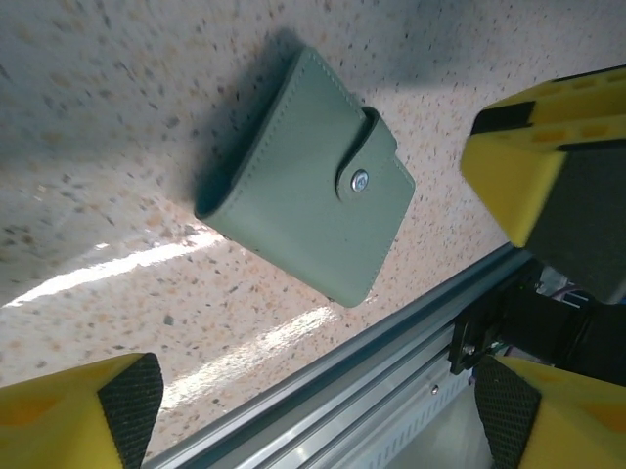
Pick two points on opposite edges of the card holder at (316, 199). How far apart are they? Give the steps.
True size ≈ 7.8 cm
Opposite edges: (270, 261), (377, 113)
Apparent size = √((377 − 270)² + (261 − 113)²) = 183 px
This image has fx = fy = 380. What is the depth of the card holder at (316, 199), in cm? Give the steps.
Depth = focal length × true size / apparent size = 380 × 7.8 / 183 = 16.2 cm
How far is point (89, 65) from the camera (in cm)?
10.2
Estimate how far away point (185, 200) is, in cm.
13.3
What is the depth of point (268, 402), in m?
0.20
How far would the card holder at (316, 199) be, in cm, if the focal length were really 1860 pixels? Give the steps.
Depth = focal length × true size / apparent size = 1860 × 7.8 / 183 = 79.3 cm
